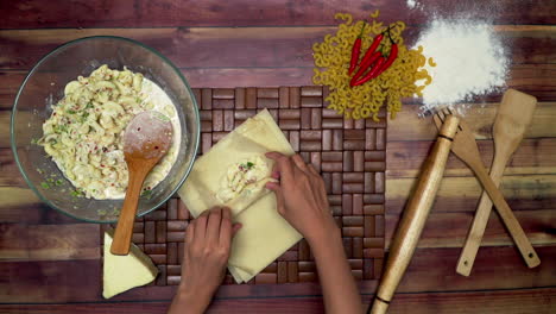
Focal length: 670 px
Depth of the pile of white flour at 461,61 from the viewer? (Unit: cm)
around 106.9 cm
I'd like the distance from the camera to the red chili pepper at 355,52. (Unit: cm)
around 103.0 cm
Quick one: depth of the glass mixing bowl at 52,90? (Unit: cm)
around 98.2 cm
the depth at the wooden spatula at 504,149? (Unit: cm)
around 106.4 cm
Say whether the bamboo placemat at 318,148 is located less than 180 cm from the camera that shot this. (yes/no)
yes
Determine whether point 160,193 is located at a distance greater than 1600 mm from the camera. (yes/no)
no
